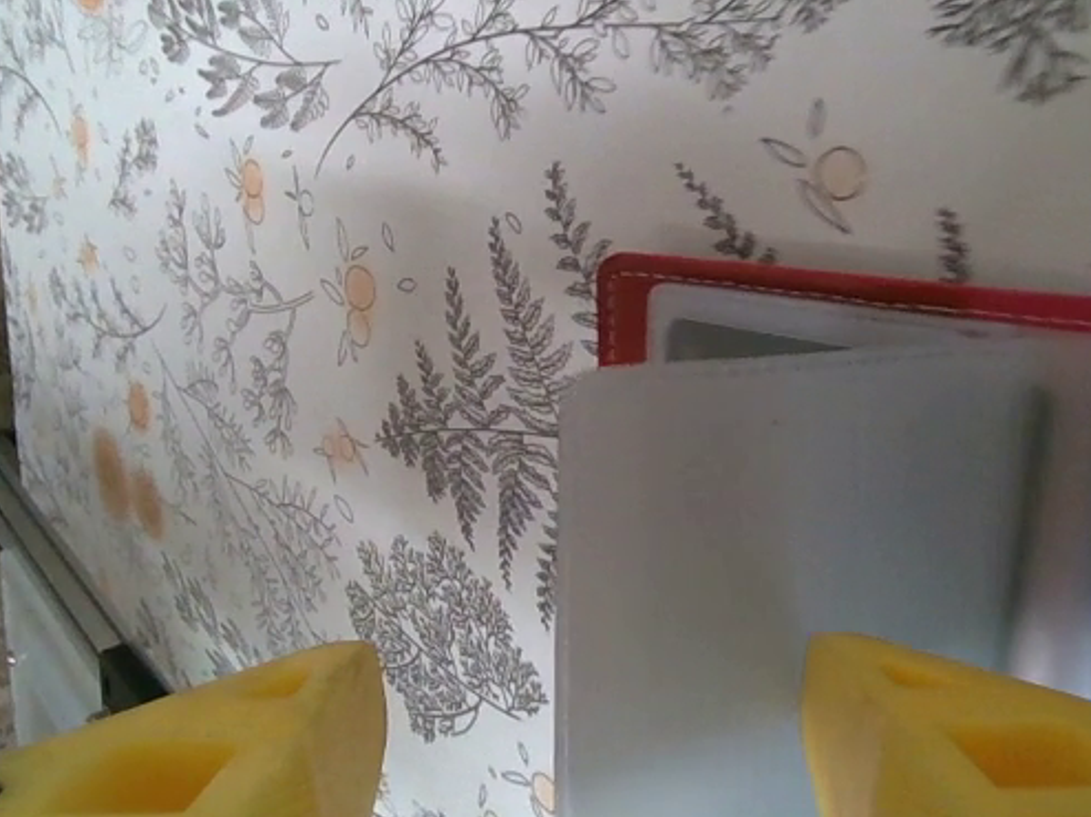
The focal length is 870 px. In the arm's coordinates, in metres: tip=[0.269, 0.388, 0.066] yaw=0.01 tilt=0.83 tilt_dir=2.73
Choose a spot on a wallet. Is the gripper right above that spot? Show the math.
Wallet: at (1025, 482)
Where the gripper would land: (642, 651)
Gap right in the image ≈ 0.028 m
Gap up in the image ≈ 0.017 m
Image right, in the arm's axes = (cos(yaw), sin(yaw)) = (cos(0.01), sin(0.01)) = (1.000, 0.010)
Image up, in the arm's axes = (-sin(yaw), cos(yaw)) = (-0.010, 1.000)
Move = gap right × image right + gap up × image up = 0.028 × (1.000, 0.010) + 0.017 × (-0.010, 1.000) = (0.028, 0.017) m
Goal = tip + move = (0.269, 0.388) + (0.028, 0.017) = (0.297, 0.405) m
Distance to move = √(0.028² + 0.017²) = 0.033 m
Lined up (within 0.02 m)? 0.033 ≥ 0.02, so no
